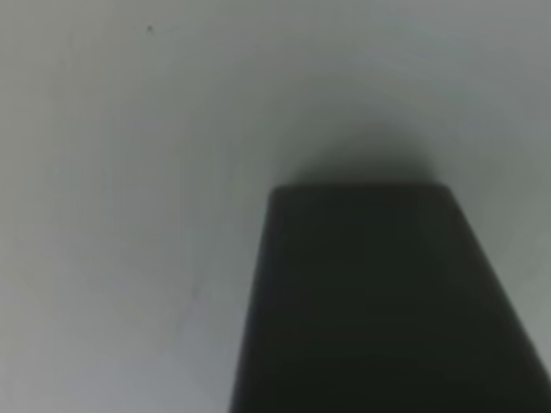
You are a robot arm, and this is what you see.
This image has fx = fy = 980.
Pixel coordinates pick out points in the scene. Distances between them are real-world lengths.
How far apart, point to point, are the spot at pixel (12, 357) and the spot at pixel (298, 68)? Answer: ~7.7 centimeters
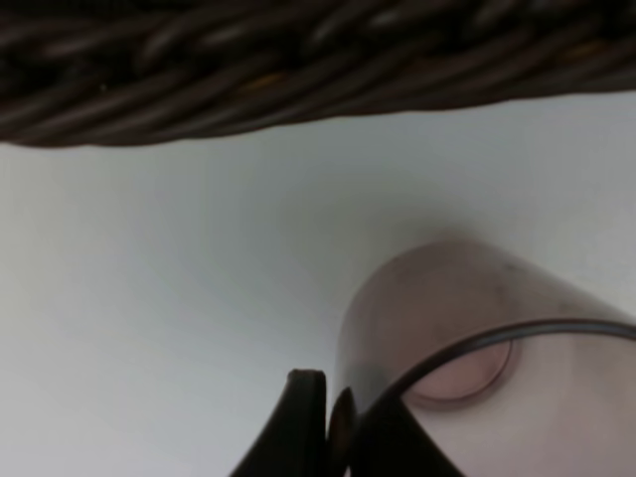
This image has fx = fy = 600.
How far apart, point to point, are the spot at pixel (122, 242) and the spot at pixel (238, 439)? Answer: ~7.1 centimeters
